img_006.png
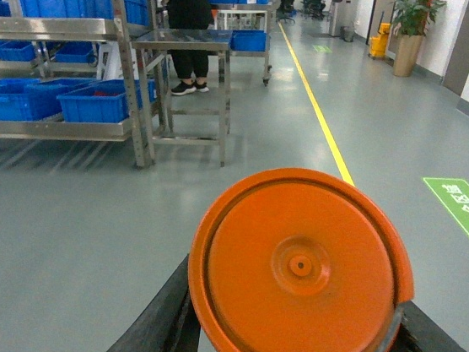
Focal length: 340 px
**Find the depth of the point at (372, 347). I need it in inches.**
2.5 inches

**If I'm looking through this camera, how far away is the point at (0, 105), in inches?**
78.1 inches

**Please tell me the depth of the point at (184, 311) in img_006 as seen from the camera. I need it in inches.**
2.7 inches

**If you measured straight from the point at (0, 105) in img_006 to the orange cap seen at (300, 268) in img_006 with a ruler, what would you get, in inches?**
94.5 inches

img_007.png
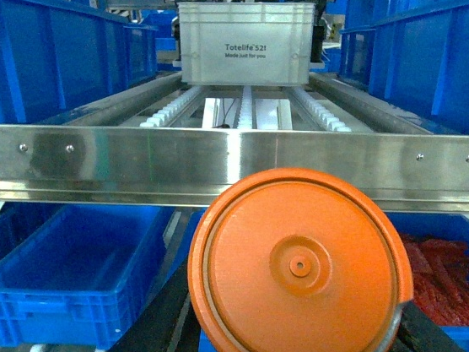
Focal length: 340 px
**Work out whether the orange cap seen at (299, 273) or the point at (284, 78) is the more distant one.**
the point at (284, 78)

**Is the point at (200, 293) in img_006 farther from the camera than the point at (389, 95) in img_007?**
no

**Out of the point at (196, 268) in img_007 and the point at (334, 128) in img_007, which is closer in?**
the point at (196, 268) in img_007

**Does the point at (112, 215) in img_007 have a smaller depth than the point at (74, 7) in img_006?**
yes

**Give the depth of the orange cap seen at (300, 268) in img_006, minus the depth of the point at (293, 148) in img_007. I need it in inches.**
-12.4 inches

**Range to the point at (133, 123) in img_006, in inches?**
81.6 inches

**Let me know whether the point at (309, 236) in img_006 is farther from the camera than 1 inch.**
yes

